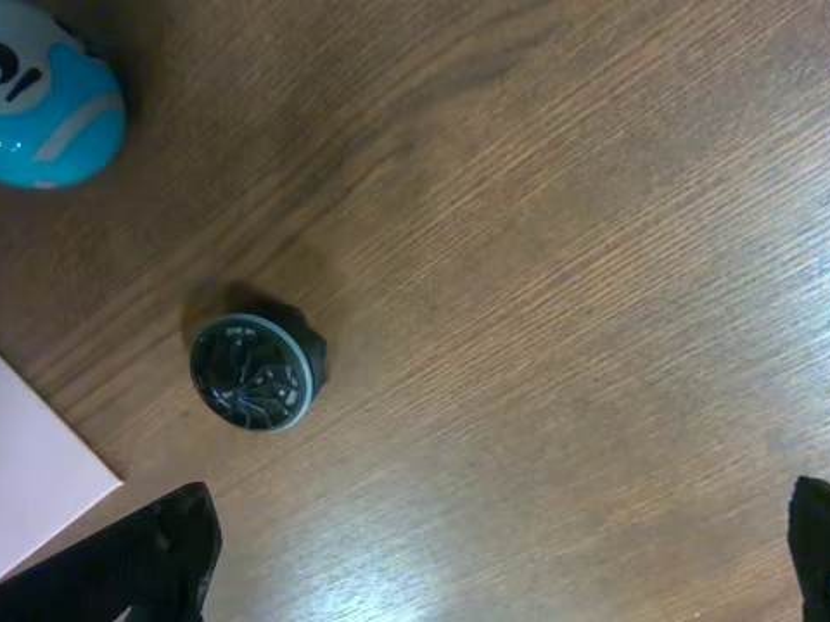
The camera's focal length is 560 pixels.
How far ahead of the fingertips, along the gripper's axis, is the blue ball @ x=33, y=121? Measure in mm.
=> 113
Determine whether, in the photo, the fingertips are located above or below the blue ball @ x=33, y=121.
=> below
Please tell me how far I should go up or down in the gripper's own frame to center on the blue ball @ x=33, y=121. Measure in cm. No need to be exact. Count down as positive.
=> -5
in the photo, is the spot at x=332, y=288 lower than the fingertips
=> no
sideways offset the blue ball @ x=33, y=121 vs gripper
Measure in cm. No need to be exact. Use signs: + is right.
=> -15
